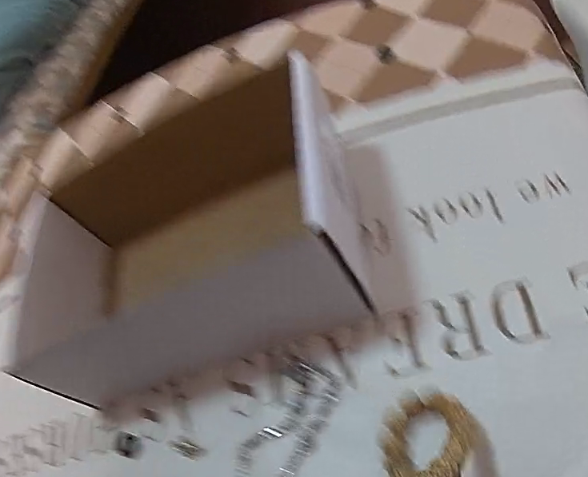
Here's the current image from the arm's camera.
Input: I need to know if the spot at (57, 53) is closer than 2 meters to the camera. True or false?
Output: True.
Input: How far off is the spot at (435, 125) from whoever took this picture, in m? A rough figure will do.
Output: Roughly 0.28 meters.
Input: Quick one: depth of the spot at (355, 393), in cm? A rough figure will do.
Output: Roughly 21 centimeters.
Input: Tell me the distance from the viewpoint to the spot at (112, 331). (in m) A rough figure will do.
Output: Roughly 0.20 meters.
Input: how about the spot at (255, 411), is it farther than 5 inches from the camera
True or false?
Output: True.
